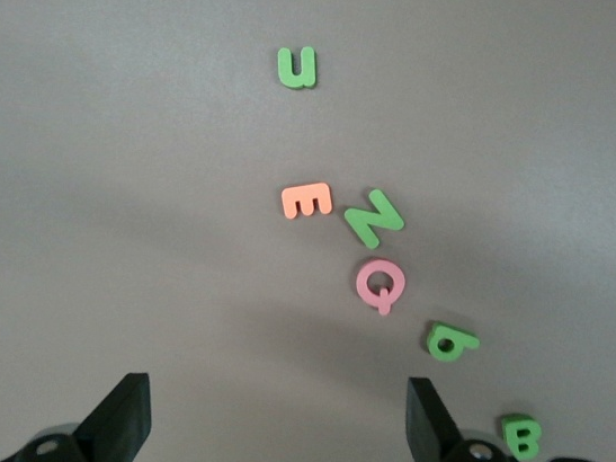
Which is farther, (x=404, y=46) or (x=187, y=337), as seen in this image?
(x=187, y=337)

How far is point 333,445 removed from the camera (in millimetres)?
328

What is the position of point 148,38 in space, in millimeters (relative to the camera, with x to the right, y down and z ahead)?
(-104, -125, 281)

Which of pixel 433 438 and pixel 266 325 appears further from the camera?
pixel 266 325

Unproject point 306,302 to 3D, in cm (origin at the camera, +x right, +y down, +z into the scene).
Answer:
(-0.1, 5.1, 30.9)

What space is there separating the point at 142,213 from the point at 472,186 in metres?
0.23

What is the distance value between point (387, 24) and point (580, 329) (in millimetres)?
246

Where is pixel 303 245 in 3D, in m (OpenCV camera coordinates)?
(-0.003, 0.010, 0.302)

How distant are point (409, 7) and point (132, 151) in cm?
20.3

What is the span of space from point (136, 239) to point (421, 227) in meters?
0.20

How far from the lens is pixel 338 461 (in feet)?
1.08

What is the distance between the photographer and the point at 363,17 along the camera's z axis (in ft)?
0.90

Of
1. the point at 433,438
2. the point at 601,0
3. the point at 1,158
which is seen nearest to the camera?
the point at 433,438

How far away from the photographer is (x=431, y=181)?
0.953 ft

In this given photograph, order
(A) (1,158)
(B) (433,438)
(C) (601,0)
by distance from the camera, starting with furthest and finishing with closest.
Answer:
(A) (1,158), (C) (601,0), (B) (433,438)

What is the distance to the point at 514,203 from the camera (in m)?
0.29

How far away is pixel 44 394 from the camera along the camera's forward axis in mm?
330

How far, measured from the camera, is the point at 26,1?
0.918 ft

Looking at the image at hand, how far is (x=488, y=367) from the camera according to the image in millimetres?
313

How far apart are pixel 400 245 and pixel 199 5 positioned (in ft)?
0.67

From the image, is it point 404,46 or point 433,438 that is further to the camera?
point 404,46

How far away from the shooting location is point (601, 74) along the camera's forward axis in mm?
274

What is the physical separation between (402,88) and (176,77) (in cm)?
14.7
